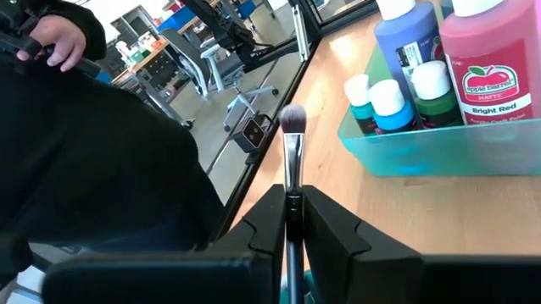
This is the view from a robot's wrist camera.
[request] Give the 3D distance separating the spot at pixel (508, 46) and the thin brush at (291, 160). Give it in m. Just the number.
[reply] 0.169
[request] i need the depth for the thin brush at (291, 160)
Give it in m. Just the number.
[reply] 0.104
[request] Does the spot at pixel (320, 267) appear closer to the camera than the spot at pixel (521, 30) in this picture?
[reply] yep
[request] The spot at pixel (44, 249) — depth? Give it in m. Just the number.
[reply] 1.216
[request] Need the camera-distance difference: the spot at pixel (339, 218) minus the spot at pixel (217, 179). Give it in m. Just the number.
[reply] -2.208
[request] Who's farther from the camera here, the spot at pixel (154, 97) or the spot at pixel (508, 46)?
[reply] spot at pixel (154, 97)
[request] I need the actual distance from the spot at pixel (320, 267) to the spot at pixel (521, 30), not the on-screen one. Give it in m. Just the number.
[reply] 0.191
